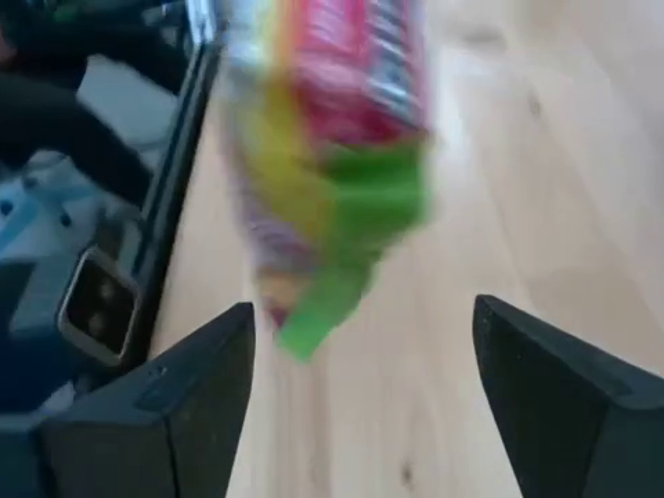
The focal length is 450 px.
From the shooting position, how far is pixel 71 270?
194mm

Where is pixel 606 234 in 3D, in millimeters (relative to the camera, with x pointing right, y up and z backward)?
(132, 7, -219)

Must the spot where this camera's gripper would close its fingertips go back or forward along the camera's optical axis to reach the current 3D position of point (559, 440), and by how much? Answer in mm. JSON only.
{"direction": "back", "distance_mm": 34}

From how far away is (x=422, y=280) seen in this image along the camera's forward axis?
22.3cm

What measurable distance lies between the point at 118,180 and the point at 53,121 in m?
0.194

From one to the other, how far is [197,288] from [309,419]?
102 millimetres

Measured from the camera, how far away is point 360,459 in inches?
6.91

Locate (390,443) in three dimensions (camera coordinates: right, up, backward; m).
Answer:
(0.023, -0.077, -0.178)

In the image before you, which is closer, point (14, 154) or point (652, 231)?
point (652, 231)

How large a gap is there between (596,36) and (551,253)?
0.196 metres

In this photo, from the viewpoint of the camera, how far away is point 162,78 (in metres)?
1.257

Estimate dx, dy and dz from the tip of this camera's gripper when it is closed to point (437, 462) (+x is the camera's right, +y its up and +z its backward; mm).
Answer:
(33, -62, -61)

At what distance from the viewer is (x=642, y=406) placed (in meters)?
0.060

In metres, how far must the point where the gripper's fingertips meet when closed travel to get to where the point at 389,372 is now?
0.097

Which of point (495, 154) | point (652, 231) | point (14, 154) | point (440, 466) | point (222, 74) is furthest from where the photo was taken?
point (14, 154)

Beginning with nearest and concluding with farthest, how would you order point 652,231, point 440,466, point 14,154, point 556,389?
1. point 556,389
2. point 440,466
3. point 652,231
4. point 14,154

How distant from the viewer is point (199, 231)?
27.6 centimetres

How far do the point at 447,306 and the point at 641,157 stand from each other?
0.458ft

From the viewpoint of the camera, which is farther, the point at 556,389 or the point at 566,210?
the point at 566,210

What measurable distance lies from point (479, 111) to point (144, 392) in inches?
11.10

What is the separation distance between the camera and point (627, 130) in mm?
259

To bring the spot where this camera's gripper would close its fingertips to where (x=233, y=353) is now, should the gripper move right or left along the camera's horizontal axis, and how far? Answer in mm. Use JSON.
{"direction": "left", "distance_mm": 25}

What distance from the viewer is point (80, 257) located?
0.658ft

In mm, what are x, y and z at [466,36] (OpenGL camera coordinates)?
(104, 164, -348)

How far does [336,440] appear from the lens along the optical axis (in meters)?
0.182

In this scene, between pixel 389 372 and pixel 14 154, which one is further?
pixel 14 154

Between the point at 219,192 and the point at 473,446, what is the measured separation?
21.0 cm
